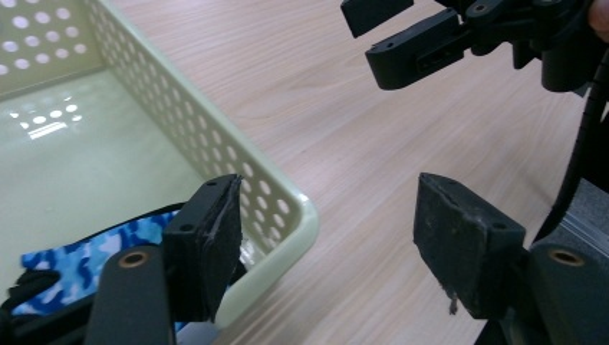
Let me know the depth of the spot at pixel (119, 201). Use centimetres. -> 23 centimetres
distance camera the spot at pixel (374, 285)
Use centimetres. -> 22 centimetres
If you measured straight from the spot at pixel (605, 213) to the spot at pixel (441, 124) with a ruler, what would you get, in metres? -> 1.25 metres
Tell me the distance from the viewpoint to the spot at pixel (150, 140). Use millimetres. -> 262 millimetres
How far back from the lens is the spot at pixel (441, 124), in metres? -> 0.34 metres
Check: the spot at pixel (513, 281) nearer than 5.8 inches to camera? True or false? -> true
